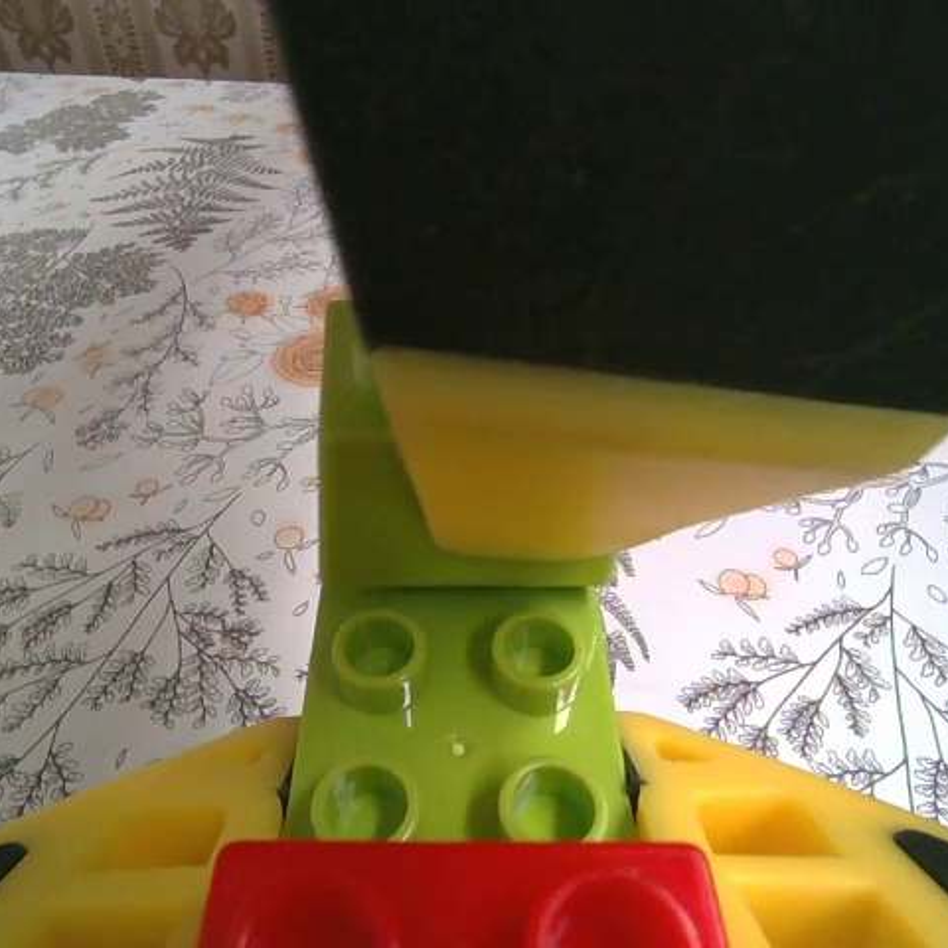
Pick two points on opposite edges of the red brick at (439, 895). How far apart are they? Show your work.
Real span ≈ 3.6 cm
Edge pixels: (210, 895), (715, 895)
Apparent span = 715 - 210 = 505 px
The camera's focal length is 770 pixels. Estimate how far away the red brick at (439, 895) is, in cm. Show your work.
Distance from the camera = focal length × real span / apparent span = 770 × 3.6 / 505 = 5.5 cm
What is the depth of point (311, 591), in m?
0.221
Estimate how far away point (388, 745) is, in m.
0.073
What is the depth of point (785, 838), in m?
0.071
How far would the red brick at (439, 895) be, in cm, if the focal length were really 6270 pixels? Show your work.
Distance from the camera = focal length × real span / apparent span = 6270 × 3.6 / 505 = 44.7 cm
